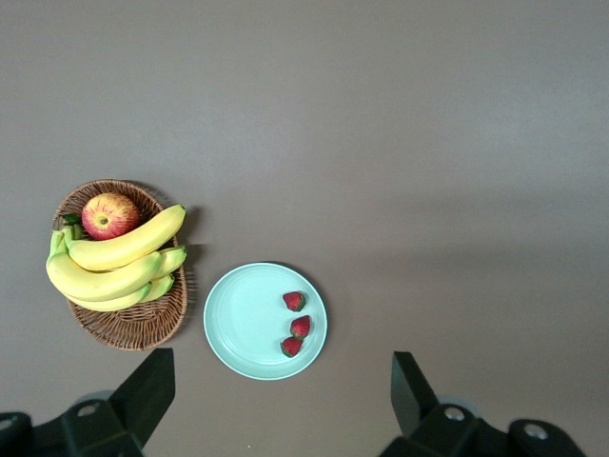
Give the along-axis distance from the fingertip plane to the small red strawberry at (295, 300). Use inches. 16.2
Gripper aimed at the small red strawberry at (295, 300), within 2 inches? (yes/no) no
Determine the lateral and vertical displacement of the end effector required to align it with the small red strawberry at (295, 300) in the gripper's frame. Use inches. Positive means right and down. (-0.4, 3.2)
